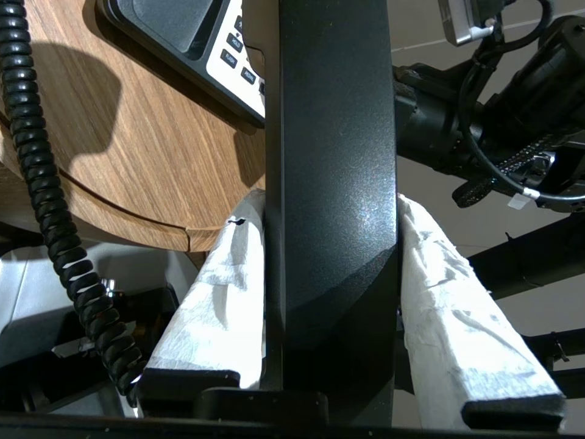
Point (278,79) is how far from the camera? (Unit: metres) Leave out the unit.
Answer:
0.091
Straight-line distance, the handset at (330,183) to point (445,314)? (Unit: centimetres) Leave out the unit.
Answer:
3.7
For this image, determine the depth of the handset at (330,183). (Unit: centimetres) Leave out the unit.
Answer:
9.0
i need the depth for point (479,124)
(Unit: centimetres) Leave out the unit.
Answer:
29.9
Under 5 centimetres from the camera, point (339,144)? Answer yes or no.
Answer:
no
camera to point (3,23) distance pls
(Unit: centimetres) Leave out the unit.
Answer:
19.7
